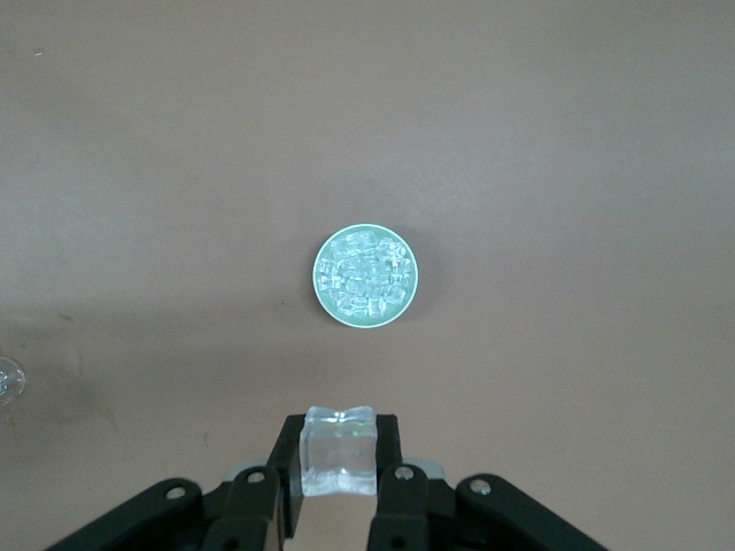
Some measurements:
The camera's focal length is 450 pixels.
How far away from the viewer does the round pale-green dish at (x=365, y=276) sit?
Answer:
Roughly 58.0 cm.
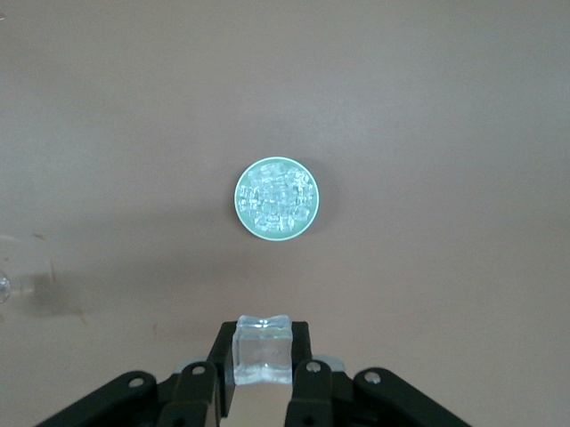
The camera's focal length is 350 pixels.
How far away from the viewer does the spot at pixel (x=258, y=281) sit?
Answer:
Roughly 62.1 cm.
